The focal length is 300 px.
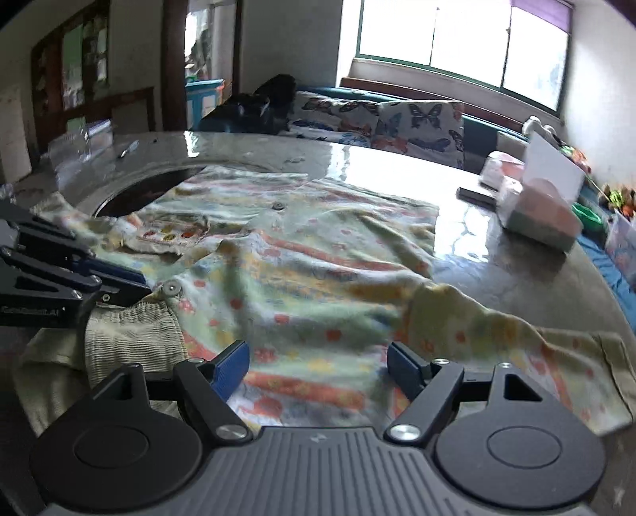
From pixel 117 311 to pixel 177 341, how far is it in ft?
0.17

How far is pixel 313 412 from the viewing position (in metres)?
0.14

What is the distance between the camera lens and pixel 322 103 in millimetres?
1734

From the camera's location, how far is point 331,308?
7.82 inches

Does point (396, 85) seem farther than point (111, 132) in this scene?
Yes

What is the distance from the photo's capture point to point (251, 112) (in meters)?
1.45

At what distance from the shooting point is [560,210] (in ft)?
0.97

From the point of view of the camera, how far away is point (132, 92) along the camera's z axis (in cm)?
203.7

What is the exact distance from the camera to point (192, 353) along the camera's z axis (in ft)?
0.52

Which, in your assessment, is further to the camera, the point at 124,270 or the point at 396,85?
the point at 396,85

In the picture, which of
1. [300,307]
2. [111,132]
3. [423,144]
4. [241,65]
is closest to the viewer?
[300,307]

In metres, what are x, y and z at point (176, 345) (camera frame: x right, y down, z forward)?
(-0.083, 0.041, 0.156)

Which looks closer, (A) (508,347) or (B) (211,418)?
(B) (211,418)

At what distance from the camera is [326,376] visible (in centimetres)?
15.6

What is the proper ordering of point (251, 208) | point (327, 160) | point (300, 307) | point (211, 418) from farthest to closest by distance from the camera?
1. point (327, 160)
2. point (251, 208)
3. point (300, 307)
4. point (211, 418)

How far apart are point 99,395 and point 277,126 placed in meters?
2.01

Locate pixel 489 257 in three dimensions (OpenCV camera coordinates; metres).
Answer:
(0.187, -0.019, 0.285)

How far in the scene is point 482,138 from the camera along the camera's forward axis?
64.02 inches

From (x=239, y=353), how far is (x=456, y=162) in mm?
1954

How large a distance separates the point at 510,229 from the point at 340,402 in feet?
1.13

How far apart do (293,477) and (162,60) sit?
309.4 centimetres

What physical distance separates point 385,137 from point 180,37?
2.19 m

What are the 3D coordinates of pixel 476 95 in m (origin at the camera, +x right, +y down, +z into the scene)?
(1.424, -1.612, 2.021)
